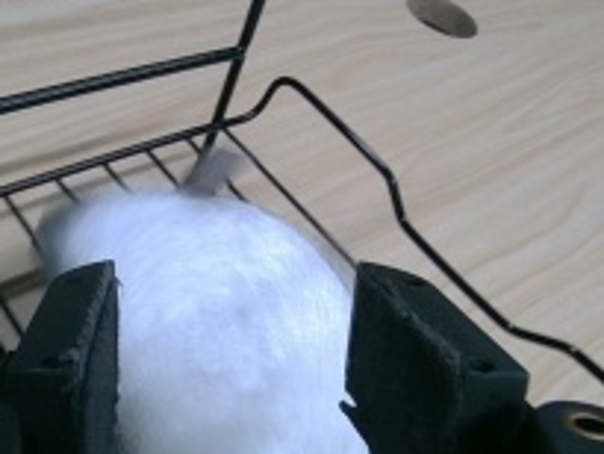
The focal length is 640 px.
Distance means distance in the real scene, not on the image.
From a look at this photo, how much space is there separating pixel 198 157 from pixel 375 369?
0.18 m

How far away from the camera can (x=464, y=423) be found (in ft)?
0.25

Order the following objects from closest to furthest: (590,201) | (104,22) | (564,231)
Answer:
1. (104,22)
2. (564,231)
3. (590,201)

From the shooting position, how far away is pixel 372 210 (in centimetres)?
29.0

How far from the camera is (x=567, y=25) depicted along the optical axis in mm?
501

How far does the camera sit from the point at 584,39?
495 mm

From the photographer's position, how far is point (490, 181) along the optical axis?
33.8 centimetres

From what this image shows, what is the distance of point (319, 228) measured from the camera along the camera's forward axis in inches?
10.61

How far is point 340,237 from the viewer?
27.1 centimetres

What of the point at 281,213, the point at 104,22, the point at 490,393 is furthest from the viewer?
the point at 104,22

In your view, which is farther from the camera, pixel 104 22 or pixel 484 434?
pixel 104 22

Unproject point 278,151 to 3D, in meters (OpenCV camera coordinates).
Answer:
(-0.012, -0.033, 0.293)

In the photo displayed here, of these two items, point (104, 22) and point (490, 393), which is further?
point (104, 22)

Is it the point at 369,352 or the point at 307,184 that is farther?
the point at 307,184

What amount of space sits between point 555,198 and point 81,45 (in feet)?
0.80

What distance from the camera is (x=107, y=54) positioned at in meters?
0.29

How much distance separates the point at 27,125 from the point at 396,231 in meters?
0.16

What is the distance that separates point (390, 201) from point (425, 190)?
0.079 feet

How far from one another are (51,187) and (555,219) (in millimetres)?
239

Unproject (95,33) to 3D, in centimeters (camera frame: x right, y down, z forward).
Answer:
(-9.9, -9.4, 30.1)

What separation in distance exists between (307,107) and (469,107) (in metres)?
0.10

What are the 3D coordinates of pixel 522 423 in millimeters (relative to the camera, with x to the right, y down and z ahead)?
(24, 22, 76)

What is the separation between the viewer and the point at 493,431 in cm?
7.7
